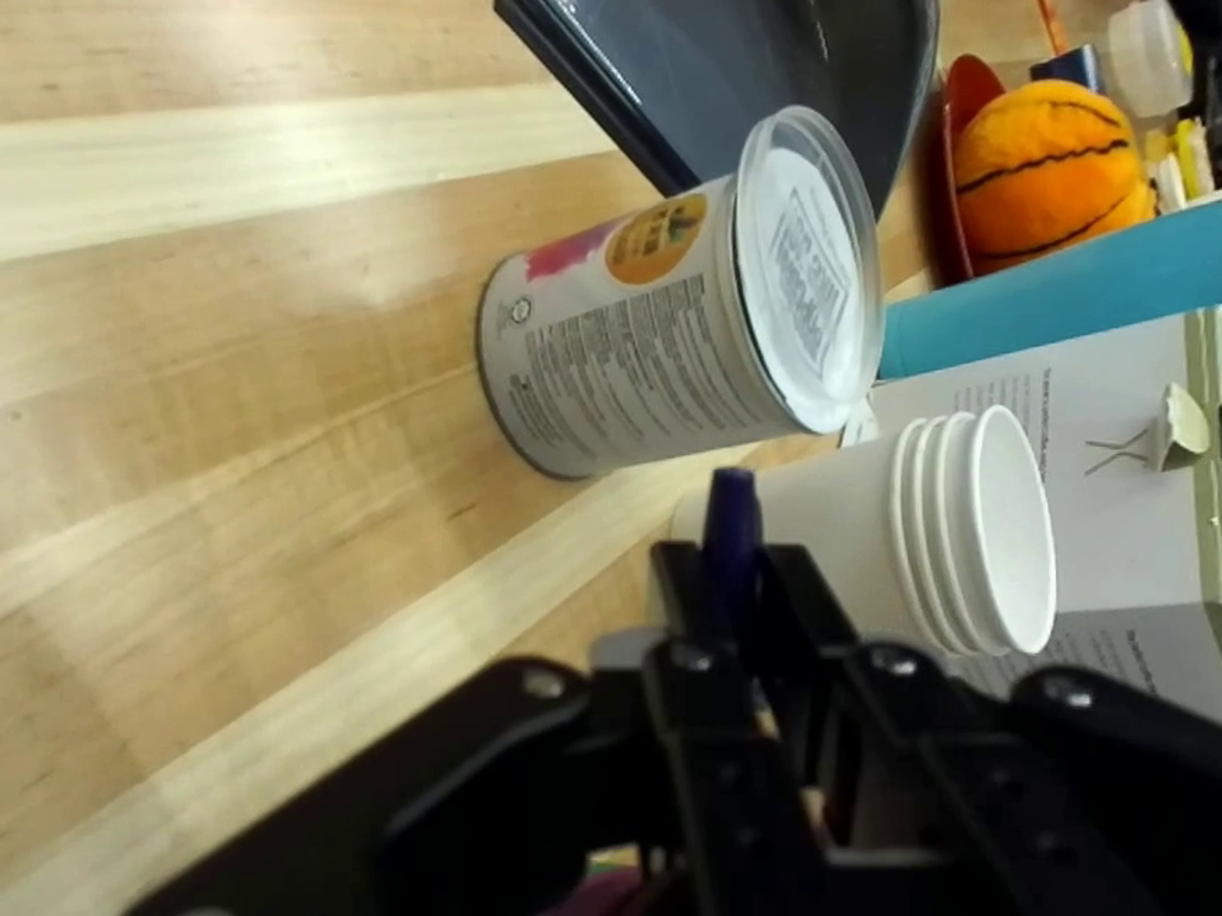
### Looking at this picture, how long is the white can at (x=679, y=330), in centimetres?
12.3 cm

